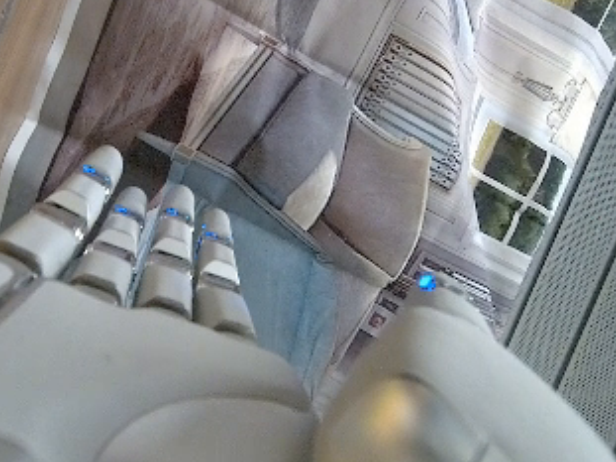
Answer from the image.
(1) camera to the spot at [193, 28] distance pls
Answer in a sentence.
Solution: I'd estimate 548 mm.
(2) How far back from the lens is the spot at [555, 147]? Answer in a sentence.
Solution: That's 842 mm.
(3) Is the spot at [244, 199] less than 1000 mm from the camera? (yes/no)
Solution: Yes.
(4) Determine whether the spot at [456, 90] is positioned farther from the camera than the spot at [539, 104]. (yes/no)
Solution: No.
